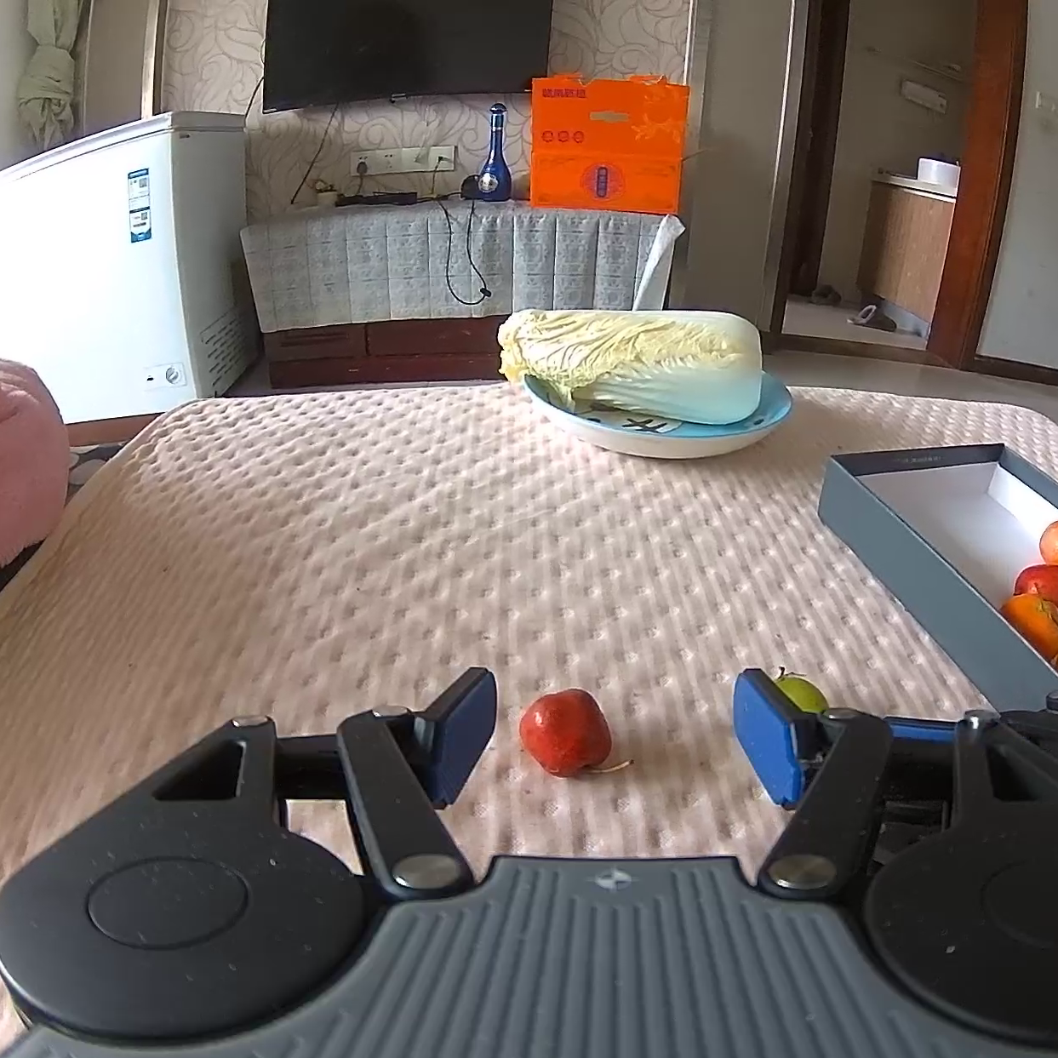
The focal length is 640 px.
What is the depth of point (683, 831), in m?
0.205
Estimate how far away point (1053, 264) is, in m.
2.227
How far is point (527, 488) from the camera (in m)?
0.394
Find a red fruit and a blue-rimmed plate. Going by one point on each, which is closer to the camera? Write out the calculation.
Red fruit: pixel (563, 728), depth ≈ 21.0 cm
Blue-rimmed plate: pixel (643, 436), depth ≈ 40.0 cm
Comparison: 21.0 < 40.0
Closer to the camera: red fruit
